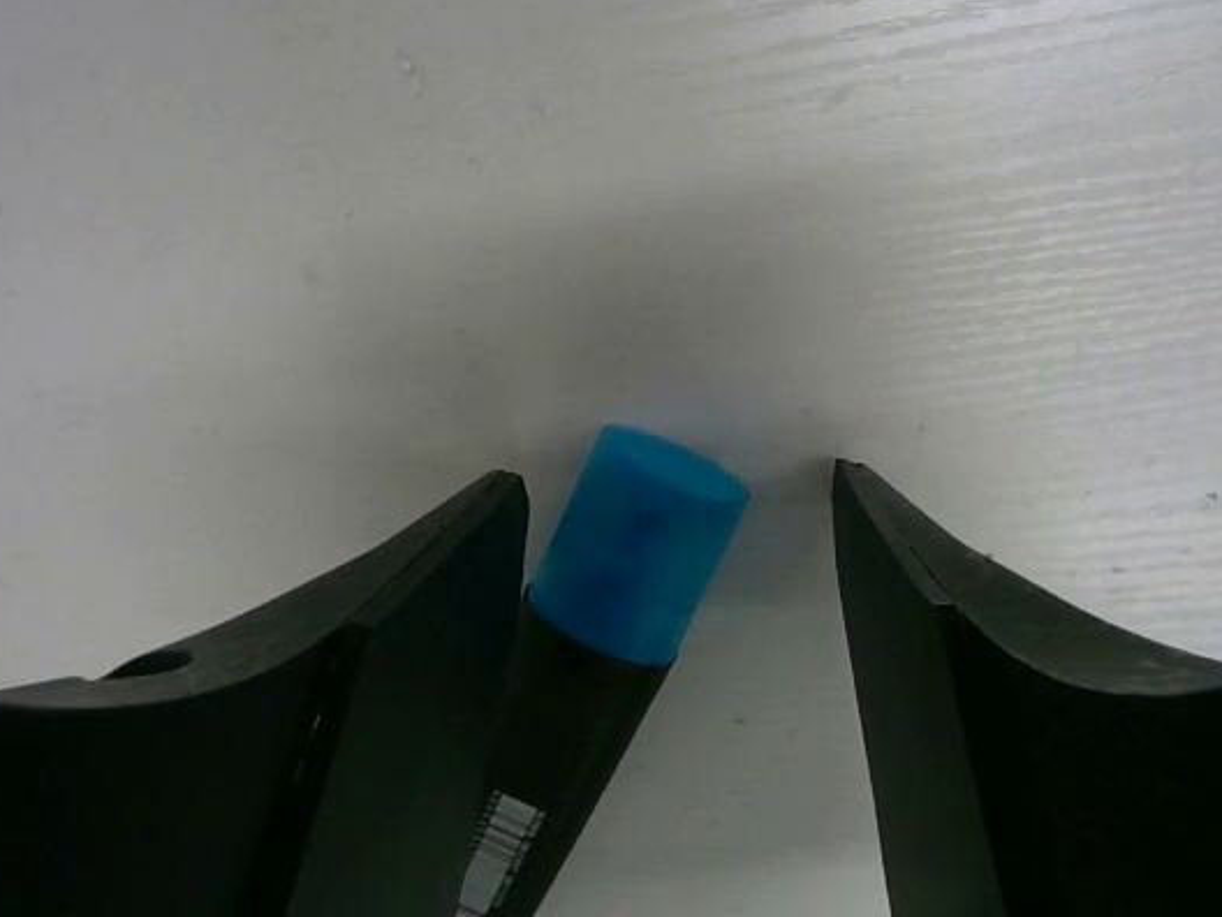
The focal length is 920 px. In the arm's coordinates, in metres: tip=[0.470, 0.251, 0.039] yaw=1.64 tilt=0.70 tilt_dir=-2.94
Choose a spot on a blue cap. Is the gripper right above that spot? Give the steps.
Blue cap: pixel (632, 543)
Where the gripper would land: (678, 486)
Offset right in the image: about -0.007 m
Offset up in the image: about -0.008 m
Image right, in the arm's axes = (cos(yaw), sin(yaw)) = (cos(1.64), sin(1.64)) = (-0.069, 0.998)
Image up, in the arm's axes = (-sin(yaw), cos(yaw)) = (-0.998, -0.069)
Move = offset right * image right + offset up * image up = -0.007 * (-0.069, 0.998) + (-0.008) * (-0.998, -0.069) = (0.008, -0.006) m
Goal = tip + move = (0.470, 0.251) + (0.008, -0.006) = (0.478, 0.245) m
Distance to move = sqrt(0.008^2 + (-0.006)^2) = 0.010 m
Lined up (within 0.02 m)? 0.010 < 0.02, so yes
